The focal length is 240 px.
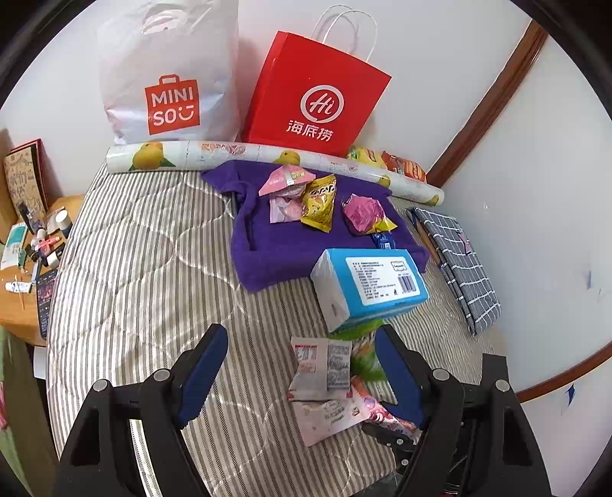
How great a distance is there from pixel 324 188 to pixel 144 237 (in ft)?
0.879

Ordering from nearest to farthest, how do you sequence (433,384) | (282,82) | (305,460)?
(433,384) → (305,460) → (282,82)

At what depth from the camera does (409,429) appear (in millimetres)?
190

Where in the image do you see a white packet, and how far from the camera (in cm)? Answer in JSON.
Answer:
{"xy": [323, 367], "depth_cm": 22.0}

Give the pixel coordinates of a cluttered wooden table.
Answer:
(27, 260)

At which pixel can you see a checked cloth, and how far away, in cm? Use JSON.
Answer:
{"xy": [455, 256], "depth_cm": 49.1}

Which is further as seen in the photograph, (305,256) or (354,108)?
(354,108)

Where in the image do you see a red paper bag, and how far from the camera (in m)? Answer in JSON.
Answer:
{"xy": [314, 92], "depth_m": 0.340}

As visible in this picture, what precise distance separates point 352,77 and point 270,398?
1.667ft

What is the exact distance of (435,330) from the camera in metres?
0.354

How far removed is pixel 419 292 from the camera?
30.6 cm

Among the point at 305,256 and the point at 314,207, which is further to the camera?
the point at 314,207

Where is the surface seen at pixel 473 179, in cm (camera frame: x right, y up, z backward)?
(60.5, 30.1, -62.7)

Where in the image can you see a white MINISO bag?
(168,77)

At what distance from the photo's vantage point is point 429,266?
0.460 meters

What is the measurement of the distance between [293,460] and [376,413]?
105 mm

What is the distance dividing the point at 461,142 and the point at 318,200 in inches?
27.20

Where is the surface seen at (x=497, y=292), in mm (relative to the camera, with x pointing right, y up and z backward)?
(646, -90, -578)

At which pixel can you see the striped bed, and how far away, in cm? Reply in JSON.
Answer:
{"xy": [145, 275], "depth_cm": 23.5}

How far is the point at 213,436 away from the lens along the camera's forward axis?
168 millimetres

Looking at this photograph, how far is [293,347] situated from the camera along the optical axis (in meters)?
0.244

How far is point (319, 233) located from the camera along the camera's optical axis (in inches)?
14.79

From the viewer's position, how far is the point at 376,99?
37.5 cm
